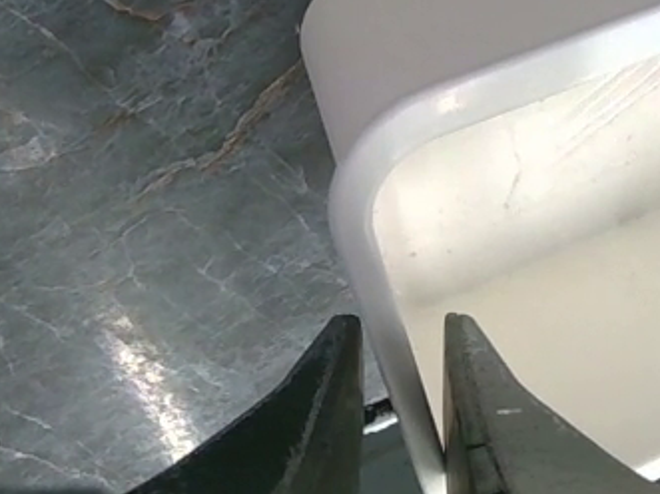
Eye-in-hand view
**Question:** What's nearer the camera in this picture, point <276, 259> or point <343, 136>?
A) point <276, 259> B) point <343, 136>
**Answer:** B)

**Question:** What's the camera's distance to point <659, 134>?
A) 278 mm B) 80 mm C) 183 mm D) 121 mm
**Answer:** C)

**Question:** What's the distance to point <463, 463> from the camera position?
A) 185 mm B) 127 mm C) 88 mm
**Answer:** C)

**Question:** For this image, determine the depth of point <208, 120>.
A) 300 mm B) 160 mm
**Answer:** B)

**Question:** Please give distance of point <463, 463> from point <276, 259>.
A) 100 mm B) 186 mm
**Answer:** A)

